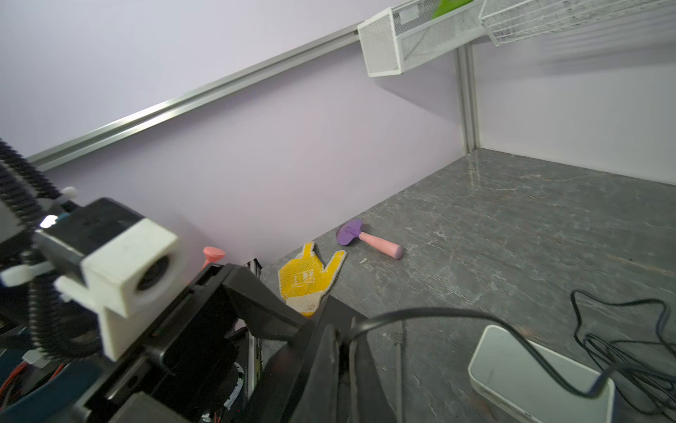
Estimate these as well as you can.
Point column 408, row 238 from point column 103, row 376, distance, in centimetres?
45.9 centimetres
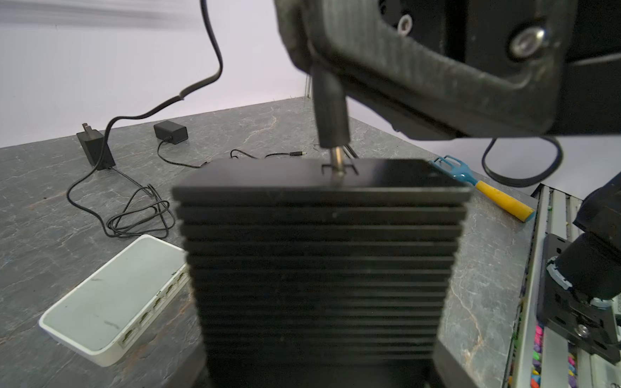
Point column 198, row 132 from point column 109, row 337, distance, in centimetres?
41.9 centimetres
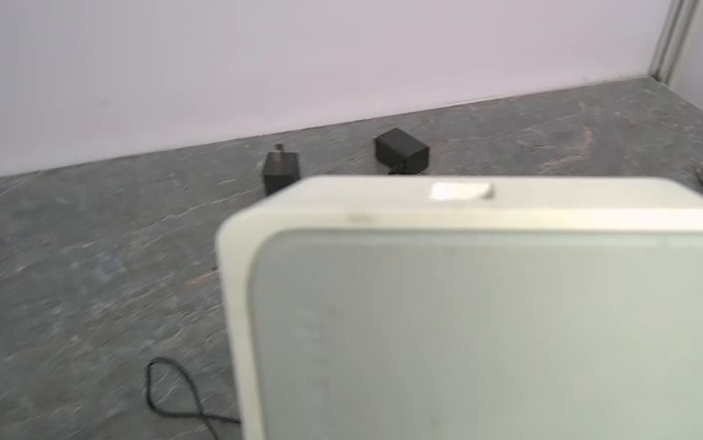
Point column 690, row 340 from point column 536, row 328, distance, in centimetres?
1.9 centimetres
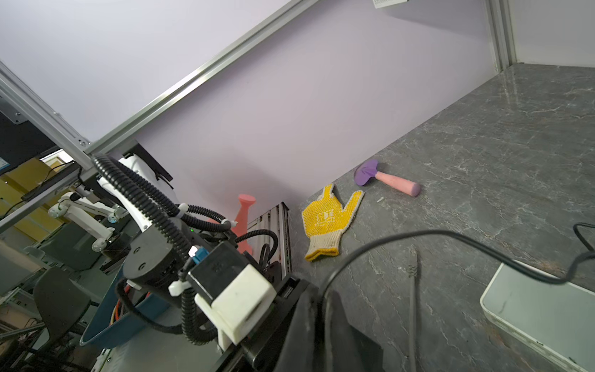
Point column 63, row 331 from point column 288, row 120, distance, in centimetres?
237.4 centimetres
